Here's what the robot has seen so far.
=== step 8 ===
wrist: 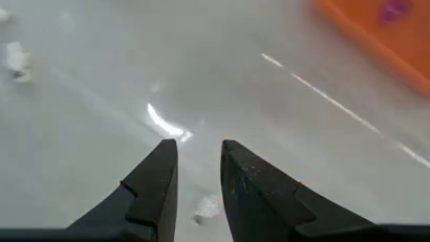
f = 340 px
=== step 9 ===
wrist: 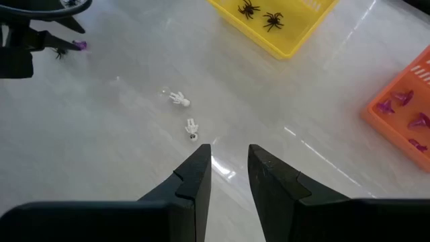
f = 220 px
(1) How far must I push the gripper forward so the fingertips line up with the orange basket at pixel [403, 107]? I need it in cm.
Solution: I'd say 19.6 centimetres.
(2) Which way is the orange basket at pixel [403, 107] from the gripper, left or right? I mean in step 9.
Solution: The answer is right.
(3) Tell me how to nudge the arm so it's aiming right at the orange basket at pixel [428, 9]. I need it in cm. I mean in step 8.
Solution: It needs 18.1 centimetres right and 3.2 centimetres up.
